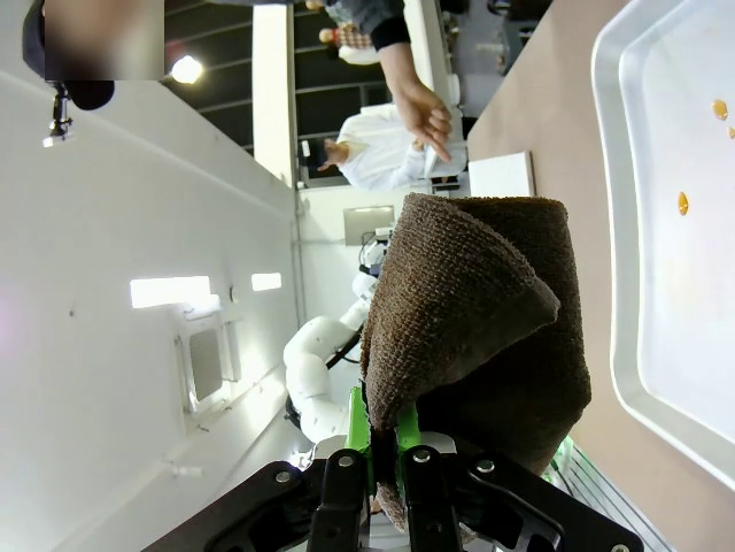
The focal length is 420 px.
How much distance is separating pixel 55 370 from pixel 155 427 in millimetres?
898

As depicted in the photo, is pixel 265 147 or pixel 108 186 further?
pixel 265 147

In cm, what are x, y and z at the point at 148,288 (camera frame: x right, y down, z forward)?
(-139.0, 3.3, 243.4)

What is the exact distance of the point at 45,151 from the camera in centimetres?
152.3

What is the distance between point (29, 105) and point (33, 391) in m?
1.311

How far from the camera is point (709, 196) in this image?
232 mm

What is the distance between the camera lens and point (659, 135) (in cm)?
28.3

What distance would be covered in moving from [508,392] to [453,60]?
5.219m

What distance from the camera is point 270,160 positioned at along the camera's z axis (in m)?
6.034

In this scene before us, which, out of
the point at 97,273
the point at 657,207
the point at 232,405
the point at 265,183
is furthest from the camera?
the point at 265,183

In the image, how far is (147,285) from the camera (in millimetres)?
2421

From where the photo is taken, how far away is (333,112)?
6281 mm

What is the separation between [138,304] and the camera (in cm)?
230.0

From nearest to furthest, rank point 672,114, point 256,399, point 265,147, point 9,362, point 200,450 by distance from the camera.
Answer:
point 672,114
point 9,362
point 200,450
point 256,399
point 265,147

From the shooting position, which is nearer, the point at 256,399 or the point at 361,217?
the point at 256,399

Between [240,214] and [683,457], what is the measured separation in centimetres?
431.3

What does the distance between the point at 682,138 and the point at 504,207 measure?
247 millimetres

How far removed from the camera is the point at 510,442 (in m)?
0.153

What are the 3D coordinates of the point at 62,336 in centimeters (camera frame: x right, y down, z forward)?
(-144.4, 25.3, 161.4)

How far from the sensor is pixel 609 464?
1.343 feet

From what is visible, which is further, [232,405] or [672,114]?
[232,405]

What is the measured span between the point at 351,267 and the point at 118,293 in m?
4.367

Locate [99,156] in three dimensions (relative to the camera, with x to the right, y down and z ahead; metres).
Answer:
(-1.516, -0.713, 1.969)
